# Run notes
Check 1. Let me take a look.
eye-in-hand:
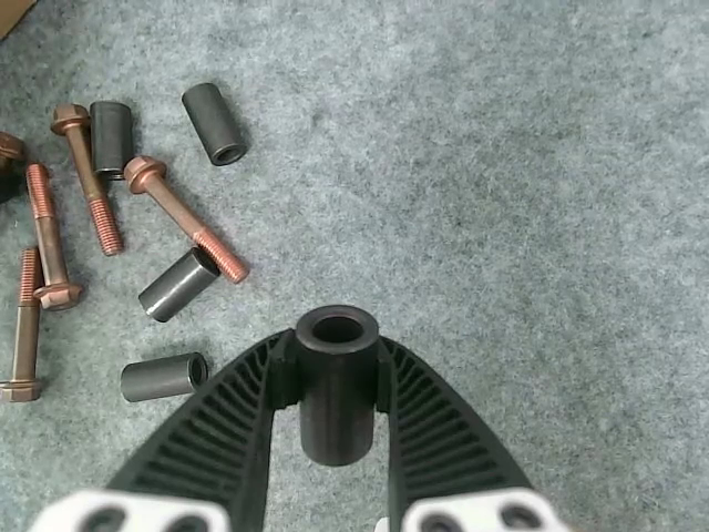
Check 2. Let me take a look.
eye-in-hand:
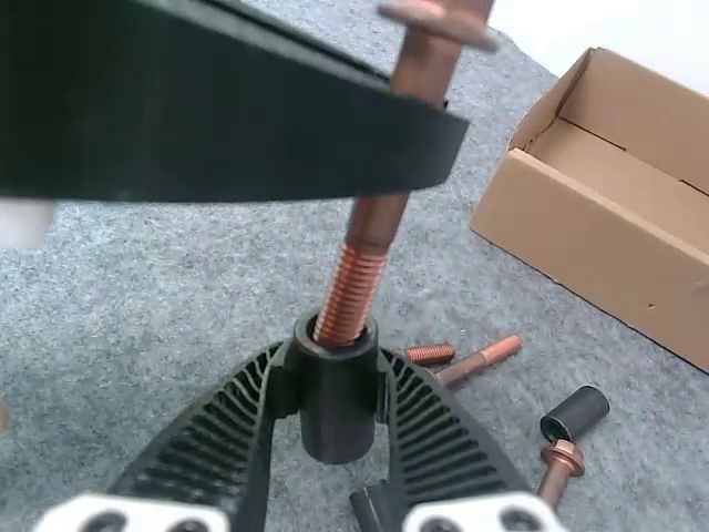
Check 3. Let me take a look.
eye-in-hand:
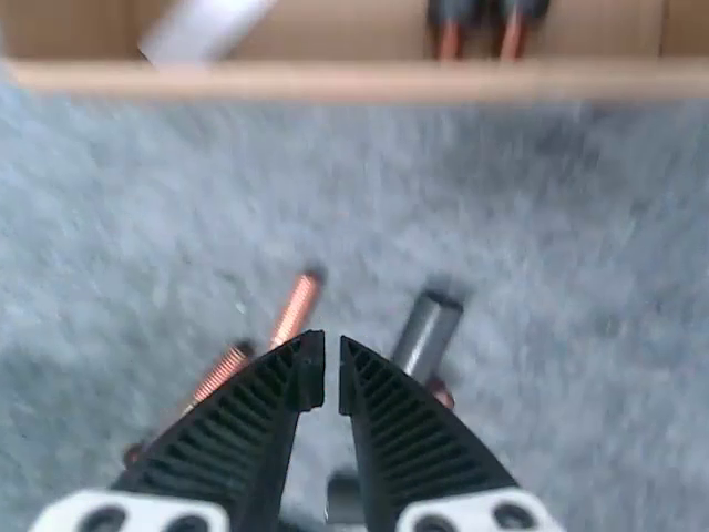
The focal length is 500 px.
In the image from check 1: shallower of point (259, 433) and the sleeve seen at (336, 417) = point (259, 433)
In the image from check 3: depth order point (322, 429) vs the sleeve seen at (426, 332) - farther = point (322, 429)
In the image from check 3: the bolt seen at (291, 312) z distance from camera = 189 mm
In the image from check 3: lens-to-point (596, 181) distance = 183 mm
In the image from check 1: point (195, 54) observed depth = 249 mm
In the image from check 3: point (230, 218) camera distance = 188 mm
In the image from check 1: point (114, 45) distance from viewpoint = 257 mm
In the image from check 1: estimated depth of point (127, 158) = 240 mm
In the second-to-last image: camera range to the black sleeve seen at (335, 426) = 123 mm
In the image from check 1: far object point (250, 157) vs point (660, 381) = point (250, 157)
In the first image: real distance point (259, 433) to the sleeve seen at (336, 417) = 31 mm
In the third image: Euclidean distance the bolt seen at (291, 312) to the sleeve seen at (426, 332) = 51 mm
